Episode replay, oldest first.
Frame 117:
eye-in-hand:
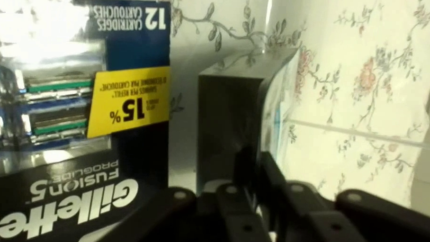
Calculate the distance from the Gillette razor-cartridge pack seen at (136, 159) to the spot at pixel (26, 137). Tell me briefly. It's about 6 centimetres.
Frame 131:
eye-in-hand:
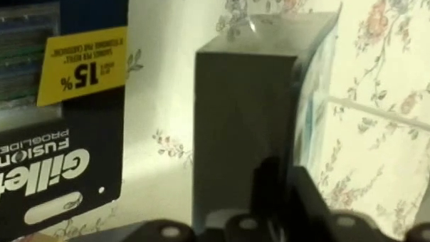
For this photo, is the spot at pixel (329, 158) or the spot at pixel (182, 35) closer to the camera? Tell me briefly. The spot at pixel (182, 35) is in front.
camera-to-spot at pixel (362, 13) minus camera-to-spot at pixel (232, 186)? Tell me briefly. 24 centimetres more distance.
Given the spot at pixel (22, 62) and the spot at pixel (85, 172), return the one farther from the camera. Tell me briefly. The spot at pixel (85, 172) sits farther back.
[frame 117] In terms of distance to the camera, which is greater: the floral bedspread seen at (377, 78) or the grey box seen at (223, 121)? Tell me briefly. The floral bedspread is the farther one.
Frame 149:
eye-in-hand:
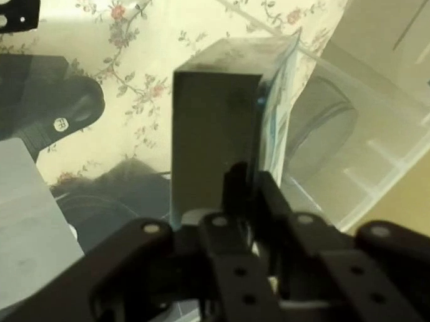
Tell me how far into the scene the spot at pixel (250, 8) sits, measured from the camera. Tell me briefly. Roughly 50 centimetres.
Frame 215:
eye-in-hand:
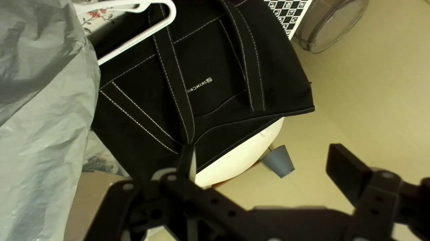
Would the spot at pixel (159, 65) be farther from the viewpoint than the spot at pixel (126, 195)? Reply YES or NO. YES
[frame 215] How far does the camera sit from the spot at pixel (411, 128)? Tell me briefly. I'd say 157 centimetres.
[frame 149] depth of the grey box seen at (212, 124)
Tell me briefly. I'd say 14 centimetres.
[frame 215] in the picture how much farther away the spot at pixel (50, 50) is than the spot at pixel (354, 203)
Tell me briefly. 12 centimetres behind.
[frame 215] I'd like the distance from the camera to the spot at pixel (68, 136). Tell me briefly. Somewhere near 25 centimetres.
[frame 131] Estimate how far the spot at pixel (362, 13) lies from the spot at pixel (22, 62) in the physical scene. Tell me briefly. Close to 27 centimetres.
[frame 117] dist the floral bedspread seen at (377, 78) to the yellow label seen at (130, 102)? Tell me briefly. My estimate is 28 centimetres.
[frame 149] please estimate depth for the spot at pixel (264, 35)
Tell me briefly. Maybe 55 centimetres.
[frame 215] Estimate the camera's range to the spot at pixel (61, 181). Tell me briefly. 23 centimetres or so.
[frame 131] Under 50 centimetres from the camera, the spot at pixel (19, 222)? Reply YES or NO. YES
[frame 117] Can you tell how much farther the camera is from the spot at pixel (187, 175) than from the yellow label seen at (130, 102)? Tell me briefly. The gap is 6 centimetres.
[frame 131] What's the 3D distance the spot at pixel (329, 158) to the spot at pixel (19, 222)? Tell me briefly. Looks like 28 centimetres.
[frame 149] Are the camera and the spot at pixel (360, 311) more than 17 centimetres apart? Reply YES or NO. NO
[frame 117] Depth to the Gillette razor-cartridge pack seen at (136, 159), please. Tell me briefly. Estimated at 18 centimetres.
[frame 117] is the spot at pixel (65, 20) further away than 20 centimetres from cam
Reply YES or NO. NO
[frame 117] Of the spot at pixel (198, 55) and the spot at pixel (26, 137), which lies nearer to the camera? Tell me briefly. The spot at pixel (26, 137) is in front.
